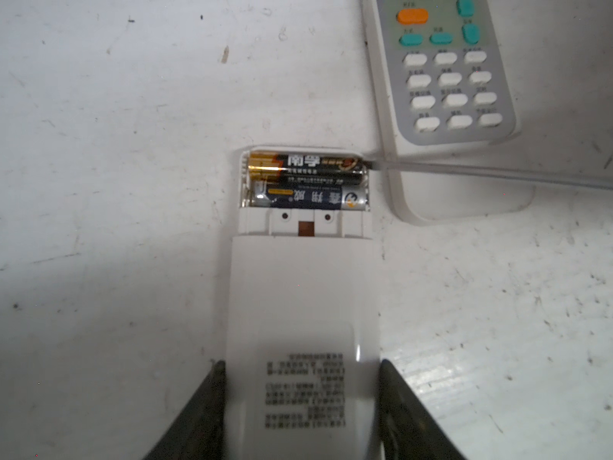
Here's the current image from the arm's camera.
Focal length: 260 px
1. Someone meant to say 'the left one' of the white remote control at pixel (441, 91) and the battery at pixel (276, 168), as the camera sees them, but said 'the right one' by mistake. Which did they intend, the white remote control or the battery at pixel (276, 168)?
(A) the white remote control
(B) the battery
B
2. In the camera image, the battery at pixel (276, 168) is absent from which side of the white remote control: right or left?
(A) left
(B) right
B
3. Suppose you tipped the photo onto its side so its top edge faced right. Which of the white remote control or the battery at pixel (276, 168) would sit nearer the right edge?
(A) the battery
(B) the white remote control
B
